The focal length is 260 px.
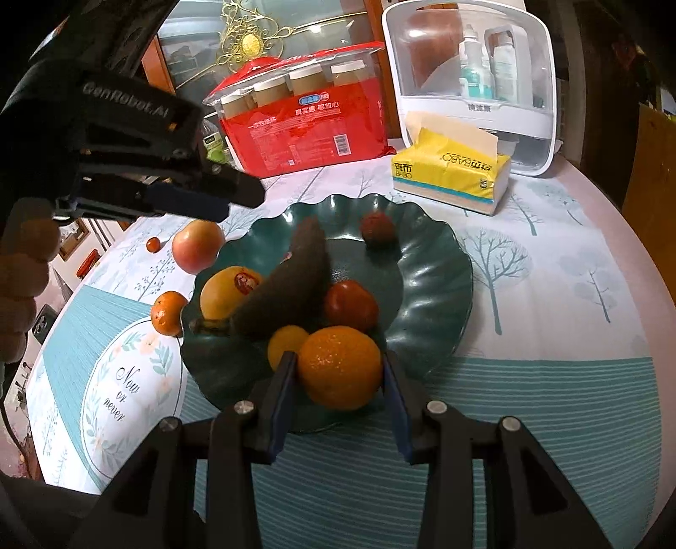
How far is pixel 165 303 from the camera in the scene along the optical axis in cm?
20.6

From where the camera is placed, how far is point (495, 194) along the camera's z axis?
22.5cm

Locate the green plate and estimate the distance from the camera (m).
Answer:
[444, 270], 0.184 m

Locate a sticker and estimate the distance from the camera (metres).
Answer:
[246, 283], 0.179 metres

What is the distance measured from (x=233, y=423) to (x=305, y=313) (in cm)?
11.4

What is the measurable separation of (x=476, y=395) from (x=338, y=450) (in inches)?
3.53

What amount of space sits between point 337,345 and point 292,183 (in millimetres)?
377

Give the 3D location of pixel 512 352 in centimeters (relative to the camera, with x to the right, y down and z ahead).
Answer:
(11.7, 4.2, 14.4)

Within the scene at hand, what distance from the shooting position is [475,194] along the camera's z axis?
0.239 m

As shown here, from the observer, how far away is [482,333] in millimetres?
160

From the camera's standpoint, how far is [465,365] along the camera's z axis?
0.148 m

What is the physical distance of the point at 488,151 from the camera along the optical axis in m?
0.242

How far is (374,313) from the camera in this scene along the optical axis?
0.167 metres

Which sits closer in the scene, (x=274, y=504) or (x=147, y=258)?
(x=274, y=504)

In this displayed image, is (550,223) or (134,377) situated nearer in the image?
(134,377)

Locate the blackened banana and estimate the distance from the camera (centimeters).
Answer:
[292,287], 17.2 centimeters

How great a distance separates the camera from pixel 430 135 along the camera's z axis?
0.252 metres

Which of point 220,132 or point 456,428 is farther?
point 220,132

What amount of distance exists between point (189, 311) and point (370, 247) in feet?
0.577

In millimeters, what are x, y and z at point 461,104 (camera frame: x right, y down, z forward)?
(165, -253, 254)
